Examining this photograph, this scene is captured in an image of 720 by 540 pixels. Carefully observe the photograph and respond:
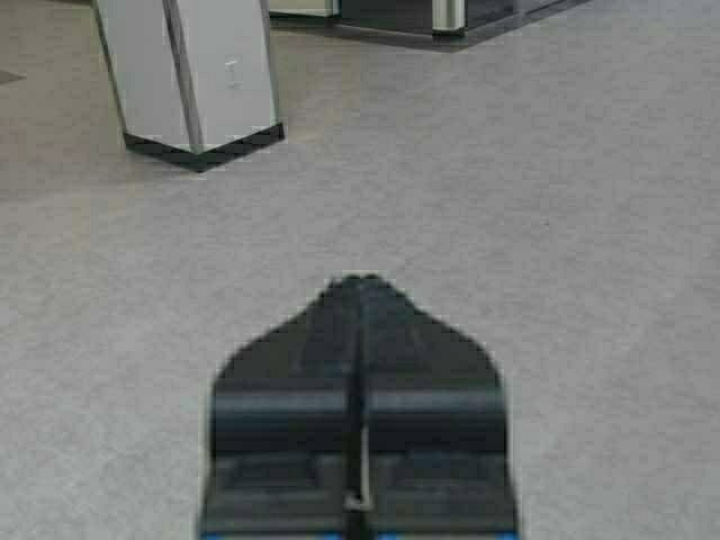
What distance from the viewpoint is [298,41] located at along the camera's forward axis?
5412mm

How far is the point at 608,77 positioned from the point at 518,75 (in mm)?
513

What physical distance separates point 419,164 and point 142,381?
1.620 m

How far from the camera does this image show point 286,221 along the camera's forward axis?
2721mm

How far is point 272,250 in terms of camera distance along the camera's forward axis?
2.518 metres

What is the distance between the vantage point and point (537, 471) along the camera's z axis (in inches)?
61.44

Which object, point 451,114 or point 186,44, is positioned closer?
point 186,44

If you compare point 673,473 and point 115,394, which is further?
point 115,394

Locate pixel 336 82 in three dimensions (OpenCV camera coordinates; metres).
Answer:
(-0.294, -1.013, 4.349)

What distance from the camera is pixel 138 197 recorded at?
9.802 ft

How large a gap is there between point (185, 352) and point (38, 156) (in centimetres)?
199.1

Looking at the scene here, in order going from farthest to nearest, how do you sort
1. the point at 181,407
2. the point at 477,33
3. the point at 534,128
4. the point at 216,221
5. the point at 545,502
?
1. the point at 477,33
2. the point at 534,128
3. the point at 216,221
4. the point at 181,407
5. the point at 545,502

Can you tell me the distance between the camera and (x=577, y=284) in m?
2.221

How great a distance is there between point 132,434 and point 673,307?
149.1 cm

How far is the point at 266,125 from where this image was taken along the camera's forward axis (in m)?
3.414

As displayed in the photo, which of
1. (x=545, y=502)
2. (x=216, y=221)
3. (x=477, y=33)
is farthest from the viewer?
(x=477, y=33)

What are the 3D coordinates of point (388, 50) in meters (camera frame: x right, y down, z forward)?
(0.016, -1.401, 5.042)

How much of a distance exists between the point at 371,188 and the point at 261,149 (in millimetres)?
744

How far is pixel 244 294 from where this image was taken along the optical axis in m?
2.270

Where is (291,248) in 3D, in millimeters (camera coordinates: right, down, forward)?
(-326, -15, 2529)

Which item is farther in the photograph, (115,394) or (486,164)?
(486,164)

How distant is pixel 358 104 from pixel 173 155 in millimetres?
1107

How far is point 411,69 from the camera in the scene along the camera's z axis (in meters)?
4.550
